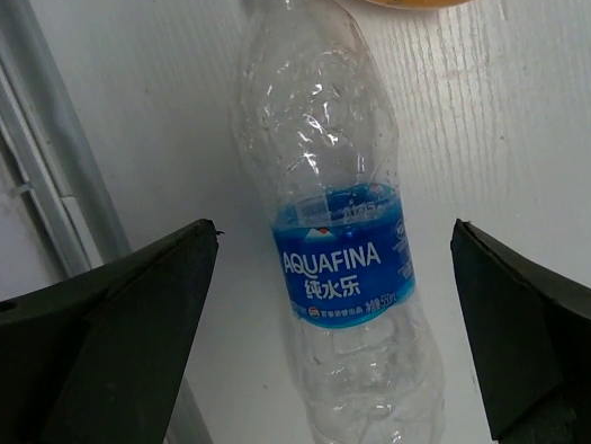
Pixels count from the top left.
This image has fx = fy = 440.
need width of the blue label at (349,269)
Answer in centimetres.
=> Around 5.3 cm, I'd say.
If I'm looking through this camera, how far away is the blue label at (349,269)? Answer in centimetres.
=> 17.4 cm.
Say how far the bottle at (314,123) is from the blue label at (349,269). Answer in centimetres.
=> They're about 7.4 cm apart.
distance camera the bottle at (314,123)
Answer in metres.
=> Its depth is about 0.210 m.
